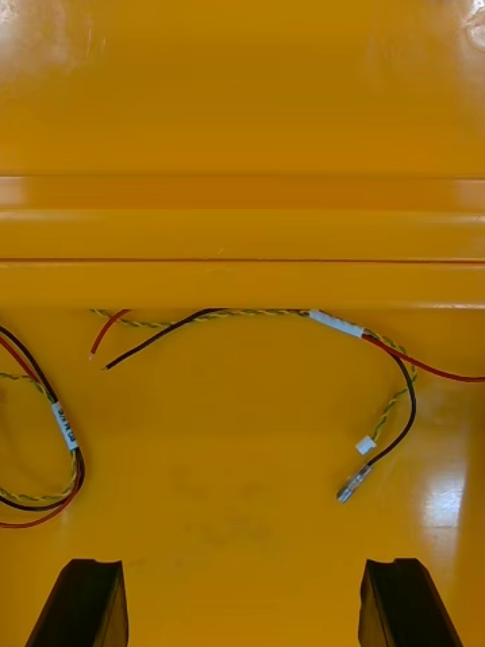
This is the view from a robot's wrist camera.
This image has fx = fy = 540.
which is deeper the point at [341, 185] or the point at [303, 646]
Answer in a sentence.
The point at [303, 646] is the more distant one.
Distance of the point at [343, 459] from the lens (cm)? Answer in a sentence.
It's about 26.0 centimeters away.
How far is the point at [147, 566] from me, looking through this camera (cm)? Tell me briefly.
Estimated at 28.1 centimeters.
the depth at the point at [312, 488] (cm)? Answer in a sentence.
It's roughly 26.5 centimeters from the lens.
I wonder if the point at [37, 85] is further away from the camera than the point at [473, 289].
Yes.
Determine the distance from the point at [303, 646] to the point at [341, 185]. [cm] Answer in a sentence.
It comes to 25.5 centimeters.
